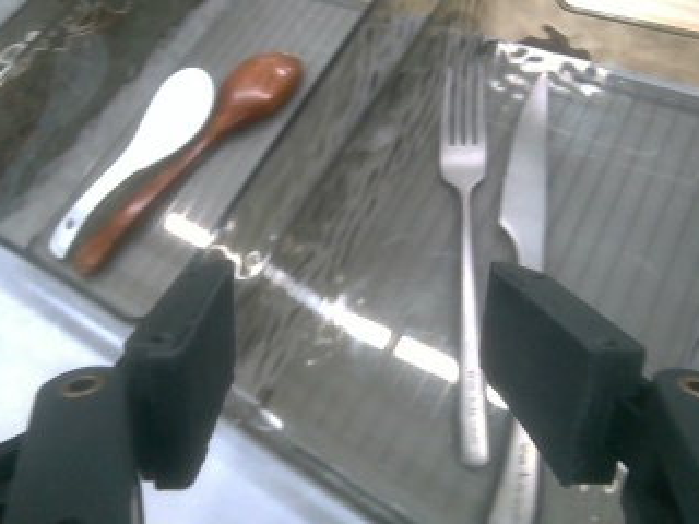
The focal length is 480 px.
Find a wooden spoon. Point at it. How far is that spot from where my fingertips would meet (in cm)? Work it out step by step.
Where the fingertips would meet: at (353, 290), depth ≈ 11.2 cm
Wooden spoon: at (263, 81), depth ≈ 28.3 cm
Forward = object depth − fingertip depth = 28.3 − 11.2 = 17.1 cm
Right of the fingertips ≈ -4.0 cm
Down from the fingertips ≈ -11.4 cm
Straight-line distance = √(forward² + right² + down²) = √(17.1² + (-4.0)² + (-11.4)²) = 20.9 cm
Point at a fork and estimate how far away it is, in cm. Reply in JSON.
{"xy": [461, 147], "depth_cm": 25.4}
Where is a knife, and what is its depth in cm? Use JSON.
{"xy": [523, 197], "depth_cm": 23.5}
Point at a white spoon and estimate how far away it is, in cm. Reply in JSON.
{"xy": [180, 108], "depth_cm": 27.9}
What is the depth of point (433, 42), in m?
0.277
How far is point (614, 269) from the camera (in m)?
0.218
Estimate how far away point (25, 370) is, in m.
0.246
